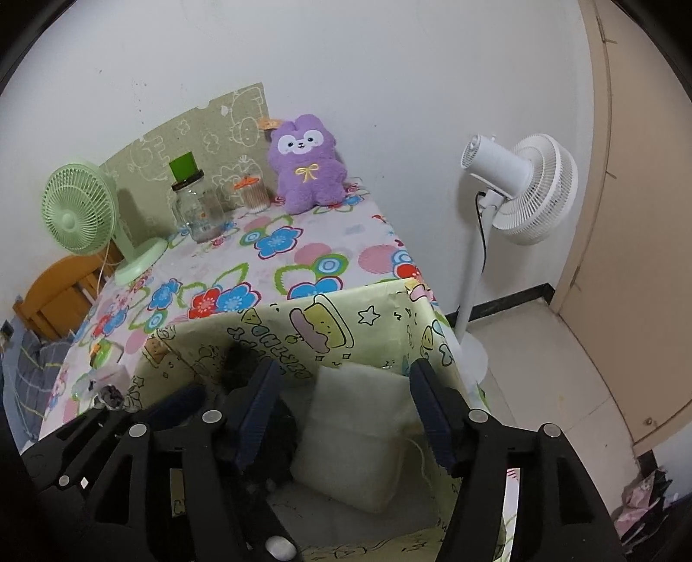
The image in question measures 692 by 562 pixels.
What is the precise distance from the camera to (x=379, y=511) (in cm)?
12.4

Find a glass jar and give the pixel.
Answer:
(197, 208)

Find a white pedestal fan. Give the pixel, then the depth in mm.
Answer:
(519,190), 462 mm

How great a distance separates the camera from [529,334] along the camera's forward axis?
0.976m

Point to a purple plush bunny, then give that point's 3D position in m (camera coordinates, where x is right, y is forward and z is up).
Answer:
(308, 162), at (-0.065, 0.448, 0.248)

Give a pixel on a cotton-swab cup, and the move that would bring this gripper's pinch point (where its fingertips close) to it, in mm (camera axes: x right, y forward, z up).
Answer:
(253,193), offset (-190, 379, 254)

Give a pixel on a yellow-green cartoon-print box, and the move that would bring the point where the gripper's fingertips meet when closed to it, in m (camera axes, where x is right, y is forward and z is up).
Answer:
(381, 316), offset (0.022, 0.033, 0.024)

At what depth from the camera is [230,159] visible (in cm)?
52.1

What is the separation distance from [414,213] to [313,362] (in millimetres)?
617

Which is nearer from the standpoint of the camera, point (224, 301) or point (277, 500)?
point (277, 500)

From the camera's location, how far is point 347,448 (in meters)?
0.142

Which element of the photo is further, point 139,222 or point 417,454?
point 139,222

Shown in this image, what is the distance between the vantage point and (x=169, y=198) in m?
0.541

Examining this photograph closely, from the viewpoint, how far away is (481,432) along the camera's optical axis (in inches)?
2.49

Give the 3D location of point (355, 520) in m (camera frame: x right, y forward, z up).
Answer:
(0.008, 0.127, -0.144)

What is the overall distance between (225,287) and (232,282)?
0.54 inches

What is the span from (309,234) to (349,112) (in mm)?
331

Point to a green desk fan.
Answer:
[87, 208]

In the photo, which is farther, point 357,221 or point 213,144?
point 213,144

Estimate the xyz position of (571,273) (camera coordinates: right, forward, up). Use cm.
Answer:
(98.6, 83.8, 9.8)

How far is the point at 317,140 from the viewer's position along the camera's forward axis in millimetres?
453

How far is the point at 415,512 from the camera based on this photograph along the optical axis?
0.394ft

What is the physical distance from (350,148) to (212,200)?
1.081 feet
